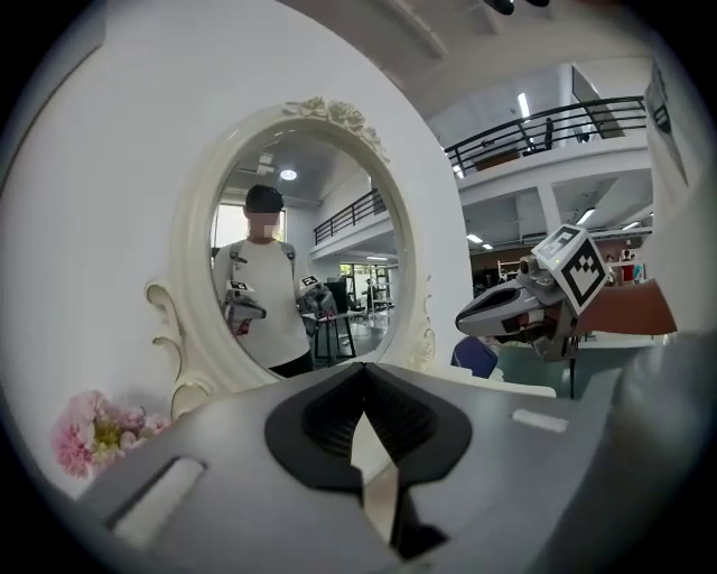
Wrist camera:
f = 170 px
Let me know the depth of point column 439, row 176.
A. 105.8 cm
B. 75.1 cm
B
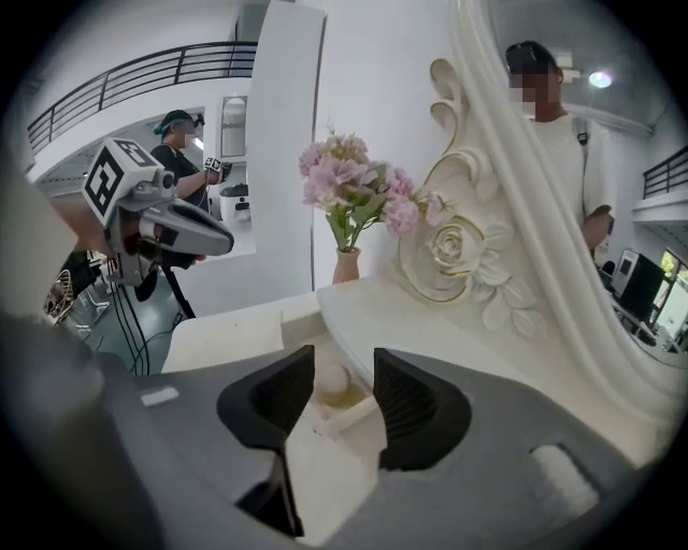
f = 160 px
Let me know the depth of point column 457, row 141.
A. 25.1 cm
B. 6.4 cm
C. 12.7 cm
C
